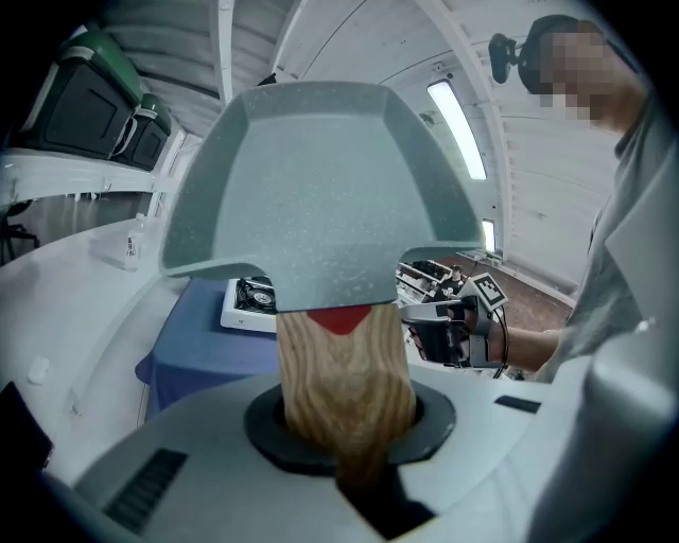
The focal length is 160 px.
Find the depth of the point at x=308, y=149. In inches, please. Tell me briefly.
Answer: The point at x=308, y=149 lies at roughly 4.4 in from the camera.
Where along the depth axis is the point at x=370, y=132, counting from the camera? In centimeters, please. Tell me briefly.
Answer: The point at x=370, y=132 has a depth from the camera of 12.4 cm.
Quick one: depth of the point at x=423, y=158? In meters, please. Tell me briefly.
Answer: From the viewpoint of this photo, the point at x=423, y=158 is 0.107 m away.
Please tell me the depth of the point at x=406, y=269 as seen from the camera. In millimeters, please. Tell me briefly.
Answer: Relative to the camera, the point at x=406, y=269 sits at a depth of 4616 mm.
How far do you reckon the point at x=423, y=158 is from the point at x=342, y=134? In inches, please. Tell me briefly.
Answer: distance from the point at x=423, y=158 to the point at x=342, y=134 is roughly 3.0 in
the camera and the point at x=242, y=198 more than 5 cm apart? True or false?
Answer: true
